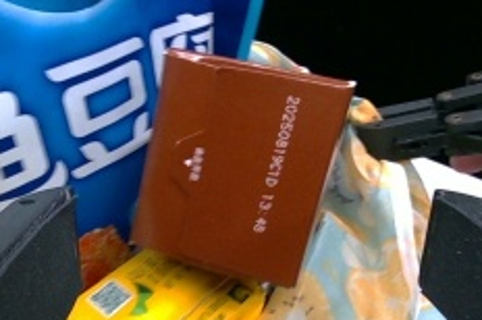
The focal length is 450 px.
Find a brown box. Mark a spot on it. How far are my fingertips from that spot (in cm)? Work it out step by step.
Where the fingertips would meet: pixel (242, 194), depth ≈ 10.8 cm
Brown box: pixel (250, 115), depth ≈ 12.1 cm
Ahead = object depth - fingertip depth = 12.1 - 10.8 = 1.3 cm
Right of the fingertips ≈ 0.3 cm
Down from the fingertips ≈ -2.2 cm
Straight-line distance = √(ahead² + right² + down²) = √(1.3² + 0.3² + (-2.2)²) = 2.6 cm
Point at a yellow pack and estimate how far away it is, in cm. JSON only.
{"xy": [163, 316], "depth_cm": 12.9}
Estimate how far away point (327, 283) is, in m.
0.174
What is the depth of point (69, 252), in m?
0.093
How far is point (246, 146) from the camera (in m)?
0.123
